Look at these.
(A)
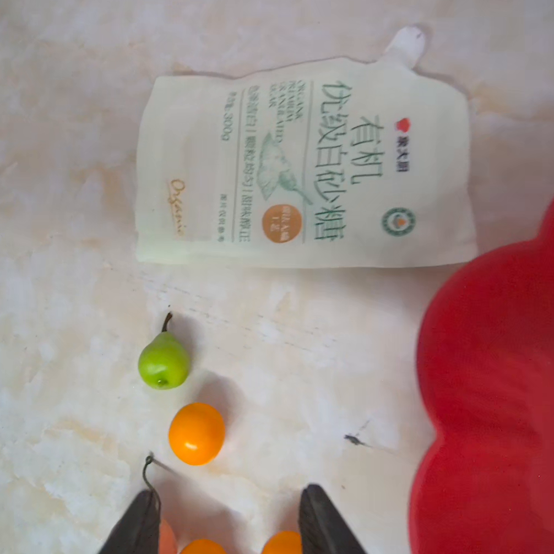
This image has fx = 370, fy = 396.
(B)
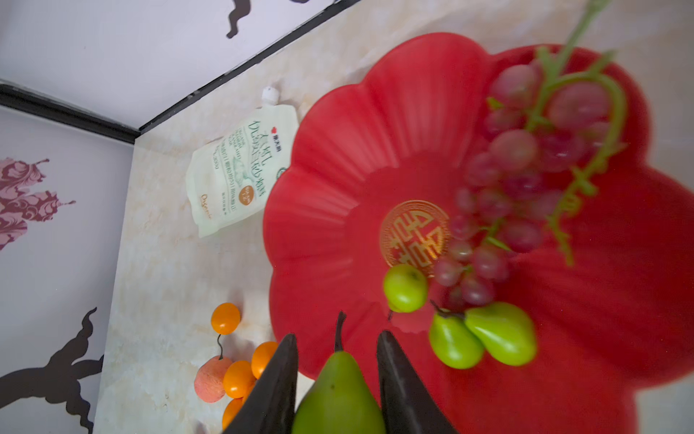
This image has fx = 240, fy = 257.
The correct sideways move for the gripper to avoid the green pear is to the left.
